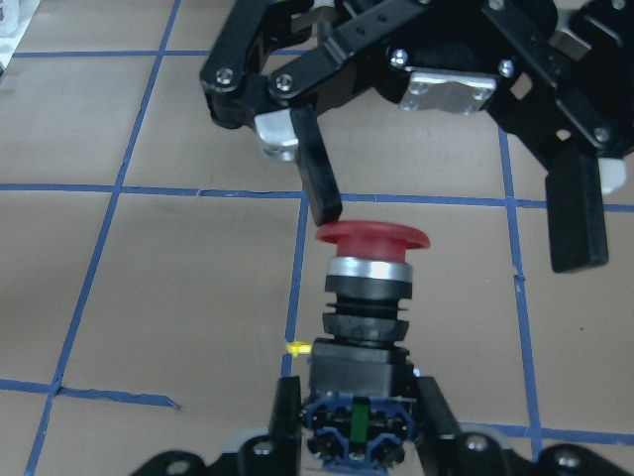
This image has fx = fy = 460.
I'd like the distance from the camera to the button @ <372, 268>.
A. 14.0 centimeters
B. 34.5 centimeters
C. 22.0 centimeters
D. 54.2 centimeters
A. 14.0 centimeters
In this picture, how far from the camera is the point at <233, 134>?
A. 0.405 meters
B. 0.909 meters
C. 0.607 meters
C. 0.607 meters
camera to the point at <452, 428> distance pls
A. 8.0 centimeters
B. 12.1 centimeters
B. 12.1 centimeters
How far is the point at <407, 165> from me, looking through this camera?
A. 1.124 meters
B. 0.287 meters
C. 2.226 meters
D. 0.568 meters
D. 0.568 meters
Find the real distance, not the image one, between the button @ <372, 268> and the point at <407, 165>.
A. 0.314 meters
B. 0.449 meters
B. 0.449 meters
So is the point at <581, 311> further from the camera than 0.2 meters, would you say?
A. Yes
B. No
A. Yes
